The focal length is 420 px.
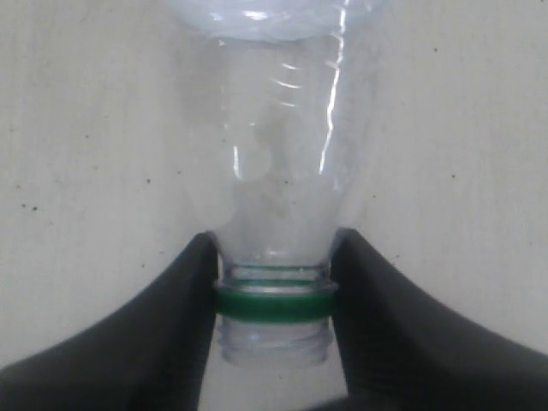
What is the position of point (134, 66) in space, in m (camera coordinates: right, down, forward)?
(-0.050, -0.044, 0.155)

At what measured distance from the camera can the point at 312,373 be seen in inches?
5.42

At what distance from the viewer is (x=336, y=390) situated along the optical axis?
0.450 ft

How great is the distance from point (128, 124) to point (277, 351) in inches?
3.78

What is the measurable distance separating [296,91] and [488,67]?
0.227 ft

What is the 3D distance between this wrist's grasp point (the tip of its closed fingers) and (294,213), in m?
0.031

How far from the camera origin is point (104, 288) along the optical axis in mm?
145

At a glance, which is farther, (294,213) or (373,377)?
(294,213)

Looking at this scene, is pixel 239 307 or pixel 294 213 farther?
pixel 294 213

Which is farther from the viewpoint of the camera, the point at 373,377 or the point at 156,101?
the point at 156,101

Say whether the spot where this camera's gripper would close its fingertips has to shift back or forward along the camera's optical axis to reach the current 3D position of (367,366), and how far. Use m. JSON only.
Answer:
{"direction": "back", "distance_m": 0.030}

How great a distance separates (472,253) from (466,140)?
0.039 m

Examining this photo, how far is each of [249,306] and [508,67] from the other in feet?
0.408

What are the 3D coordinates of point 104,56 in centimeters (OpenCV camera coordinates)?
(-6.1, -4.7, 15.4)

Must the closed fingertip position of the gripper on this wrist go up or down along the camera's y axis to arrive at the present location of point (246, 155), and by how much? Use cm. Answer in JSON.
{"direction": "up", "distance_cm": 4.3}

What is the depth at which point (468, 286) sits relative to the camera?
0.141 metres

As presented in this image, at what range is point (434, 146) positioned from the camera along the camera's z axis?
14.8 cm

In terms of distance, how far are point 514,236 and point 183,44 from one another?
0.436 feet

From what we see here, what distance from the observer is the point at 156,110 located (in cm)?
15.2

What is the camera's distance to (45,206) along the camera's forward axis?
0.491 feet

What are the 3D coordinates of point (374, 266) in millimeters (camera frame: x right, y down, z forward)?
(23, 18, 95)

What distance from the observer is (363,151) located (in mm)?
148

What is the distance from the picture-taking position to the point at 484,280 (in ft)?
0.461

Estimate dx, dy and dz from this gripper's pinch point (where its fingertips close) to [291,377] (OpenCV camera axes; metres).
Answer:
(0.005, 0.030, 0.018)

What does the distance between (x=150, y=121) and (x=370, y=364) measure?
10.9cm
